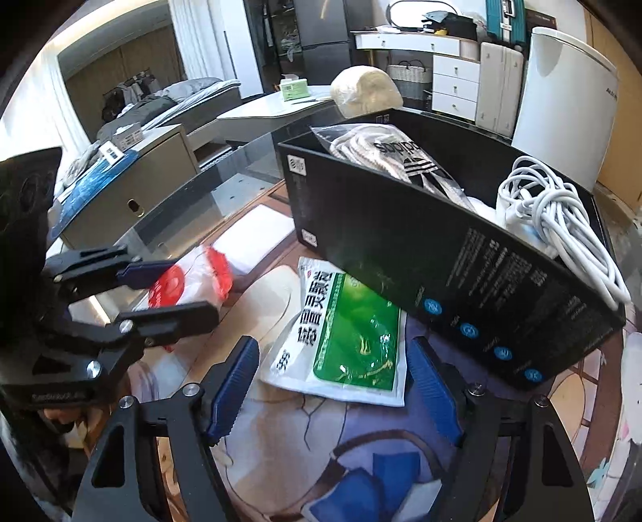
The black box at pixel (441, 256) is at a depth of 8.3cm.
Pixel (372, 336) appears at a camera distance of 12.0cm.
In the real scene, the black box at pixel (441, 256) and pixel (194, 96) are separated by 203.4cm, point to point.
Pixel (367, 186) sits 8.8cm from the camera.
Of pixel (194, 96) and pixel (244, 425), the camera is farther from pixel (194, 96).
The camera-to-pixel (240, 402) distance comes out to 7.9cm.
